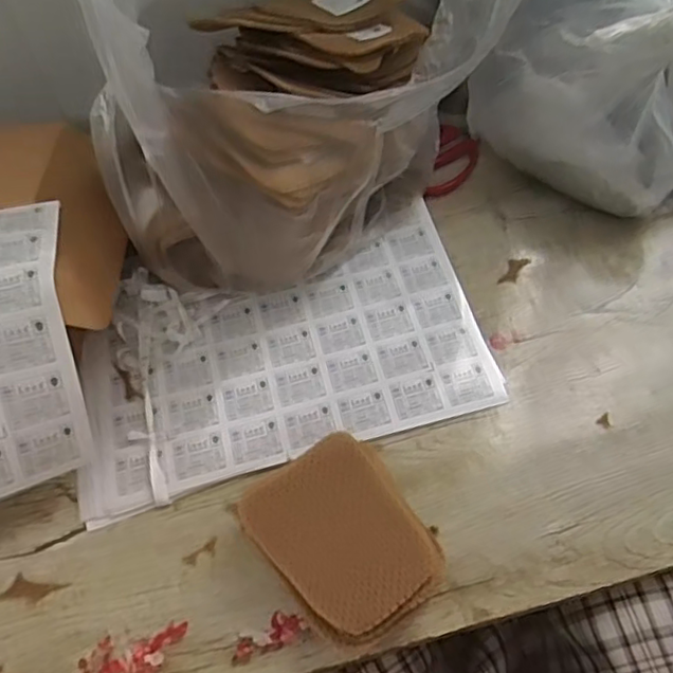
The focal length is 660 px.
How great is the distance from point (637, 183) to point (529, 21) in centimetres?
19.0

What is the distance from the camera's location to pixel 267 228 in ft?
1.70

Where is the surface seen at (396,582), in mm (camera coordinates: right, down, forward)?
(40, 160, 432)

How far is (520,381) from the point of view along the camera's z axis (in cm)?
55.5

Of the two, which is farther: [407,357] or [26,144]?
[26,144]

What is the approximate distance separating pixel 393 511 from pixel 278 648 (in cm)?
12.0

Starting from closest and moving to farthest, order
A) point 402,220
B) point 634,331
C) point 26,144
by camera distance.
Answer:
point 634,331
point 402,220
point 26,144

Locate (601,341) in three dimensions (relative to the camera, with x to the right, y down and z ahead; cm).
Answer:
(23.6, 0.4, 57.2)

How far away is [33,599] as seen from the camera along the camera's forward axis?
493 mm

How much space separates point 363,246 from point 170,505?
0.966ft

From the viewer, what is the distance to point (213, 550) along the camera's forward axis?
501mm

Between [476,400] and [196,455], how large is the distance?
23.2 cm

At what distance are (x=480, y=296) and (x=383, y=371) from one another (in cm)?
12.0

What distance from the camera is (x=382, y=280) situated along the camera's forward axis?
627mm

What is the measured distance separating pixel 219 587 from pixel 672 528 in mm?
335

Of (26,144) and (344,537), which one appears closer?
(344,537)

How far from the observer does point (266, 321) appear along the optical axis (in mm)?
614

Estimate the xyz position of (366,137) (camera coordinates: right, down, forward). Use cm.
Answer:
(2.4, -15.0, 49.8)

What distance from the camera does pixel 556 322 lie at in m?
0.59

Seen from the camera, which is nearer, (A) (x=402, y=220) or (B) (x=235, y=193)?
(B) (x=235, y=193)

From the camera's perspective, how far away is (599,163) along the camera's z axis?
1.956ft

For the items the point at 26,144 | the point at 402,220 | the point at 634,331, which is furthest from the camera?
the point at 26,144

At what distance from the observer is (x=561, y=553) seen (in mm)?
475
